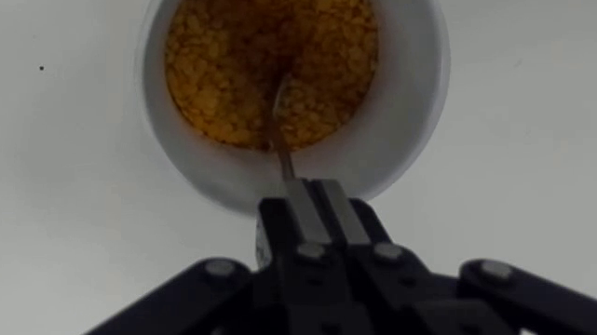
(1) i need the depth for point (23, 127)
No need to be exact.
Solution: ~27 cm.
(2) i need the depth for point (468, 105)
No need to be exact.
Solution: ~30 cm.
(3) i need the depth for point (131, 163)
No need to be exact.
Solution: ~29 cm.
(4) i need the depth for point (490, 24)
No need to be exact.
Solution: ~29 cm.
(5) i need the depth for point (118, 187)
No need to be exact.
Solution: ~29 cm.
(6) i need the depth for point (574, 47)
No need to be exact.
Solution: ~30 cm.
